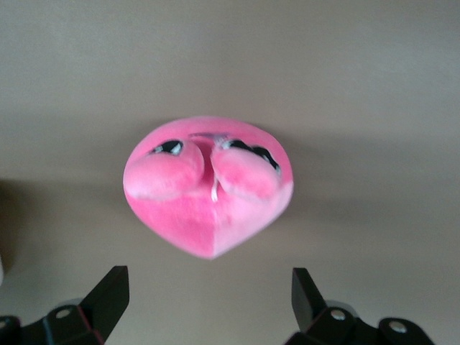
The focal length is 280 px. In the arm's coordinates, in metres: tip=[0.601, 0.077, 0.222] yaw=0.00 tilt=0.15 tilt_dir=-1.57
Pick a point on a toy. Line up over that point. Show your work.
Toy: pixel (208, 179)
Where the gripper would land: (217, 221)
Error right in the picture: about -0.006 m
Error up in the picture: about 0.038 m
Picture right, in the arm's axes = (cos(yaw), sin(yaw)) = (cos(0.00), sin(0.00)) = (1.000, 0.000)
Picture up, in the arm's axes = (-sin(yaw), cos(yaw)) = (0.000, 1.000)
Move = error right * picture right + error up * picture up = -0.006 * (1.000, 0.000) + 0.038 * (0.000, 1.000) = (-0.006, 0.038) m
Target = tip + move = (0.601, 0.077) + (-0.006, 0.038) = (0.595, 0.115) m
Distance to move = sqrt((-0.006)^2 + 0.038^2) = 0.038 m
Already lined up (within 0.02 m)? 0.038 >= 0.02, so no
